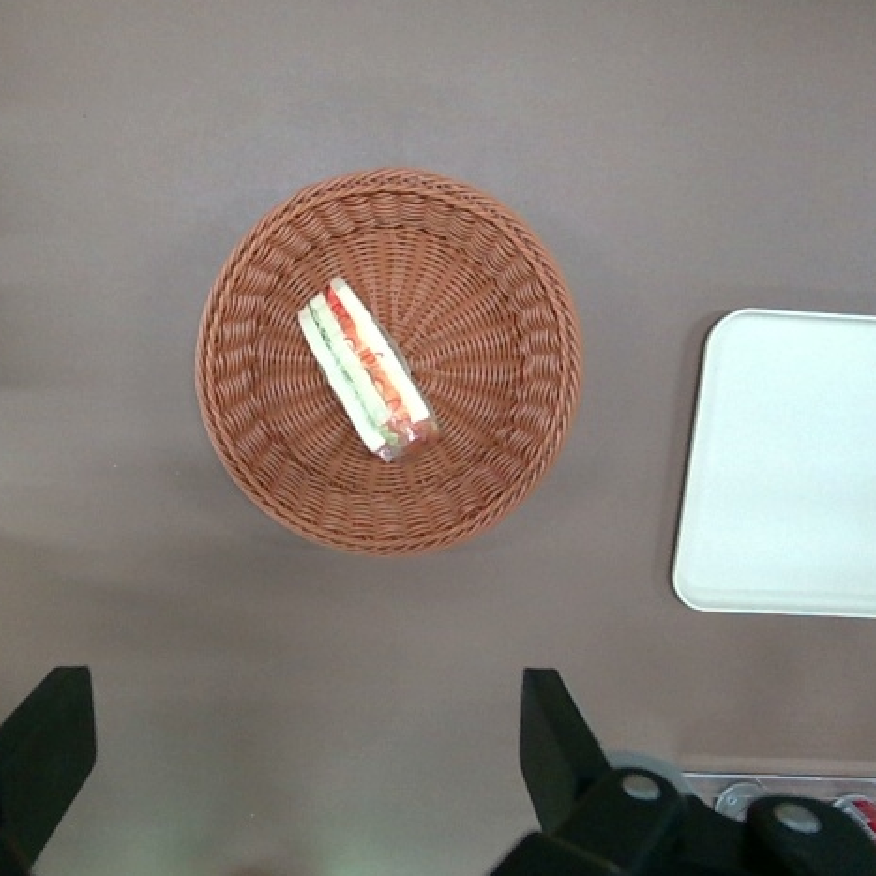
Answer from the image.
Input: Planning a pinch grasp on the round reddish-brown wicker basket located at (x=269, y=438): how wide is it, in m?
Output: Approximately 0.293 m.
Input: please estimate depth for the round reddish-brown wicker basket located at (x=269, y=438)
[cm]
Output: That's 60.2 cm.
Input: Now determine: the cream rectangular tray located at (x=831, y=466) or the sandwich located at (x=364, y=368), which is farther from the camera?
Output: Farther: the cream rectangular tray
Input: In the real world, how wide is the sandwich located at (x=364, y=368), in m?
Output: 0.051 m, roughly.
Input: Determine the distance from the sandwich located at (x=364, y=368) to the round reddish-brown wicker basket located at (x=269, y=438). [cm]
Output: Straight line: 12.7 cm.
